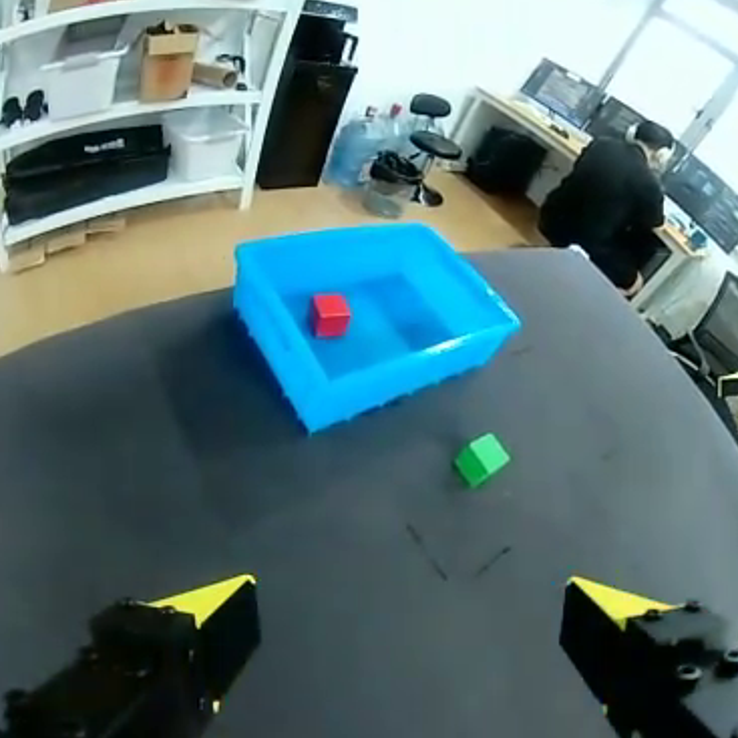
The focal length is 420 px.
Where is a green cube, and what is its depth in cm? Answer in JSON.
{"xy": [485, 455], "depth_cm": 34.8}
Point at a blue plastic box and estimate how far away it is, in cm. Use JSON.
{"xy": [427, 320], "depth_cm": 45.4}
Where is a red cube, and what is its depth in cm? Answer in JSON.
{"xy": [330, 310], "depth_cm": 36.3}
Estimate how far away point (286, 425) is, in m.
0.33
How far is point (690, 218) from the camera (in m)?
1.96
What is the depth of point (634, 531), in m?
0.41
